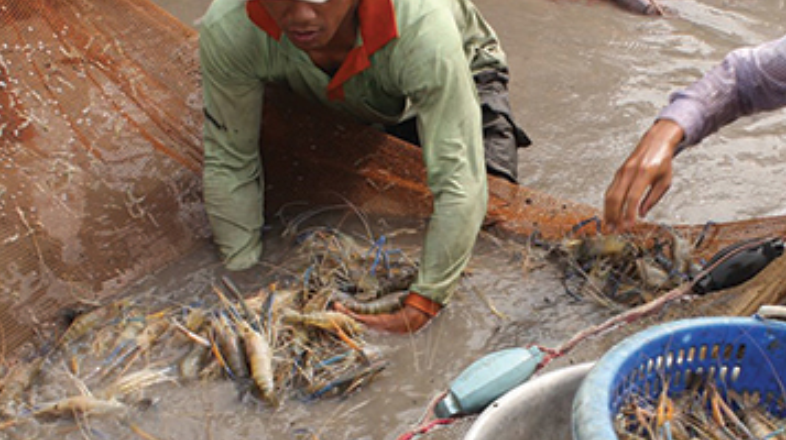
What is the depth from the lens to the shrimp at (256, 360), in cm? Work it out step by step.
Edges: (244, 320), (267, 399)
Real span across the line of sight ≈ 29.8 cm
Span in the image = √((267 - 244)² + (399 - 320)²) = 82 px
Focal length ≈ 930 px
Distance from the camera = focal length × real span / span in the image = 930 × 29.8 / 82 = 338.0 cm
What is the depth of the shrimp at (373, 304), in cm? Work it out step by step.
Edges: (331, 306), (405, 297)
Real span across the line of sight ≈ 30.4 cm
Span in the image = √((405 - 331)² + (306 - 297)²) = 75 px
Distance from the camera = focal length × real span / span in the image = 930 × 30.4 / 75 = 377.0 cm
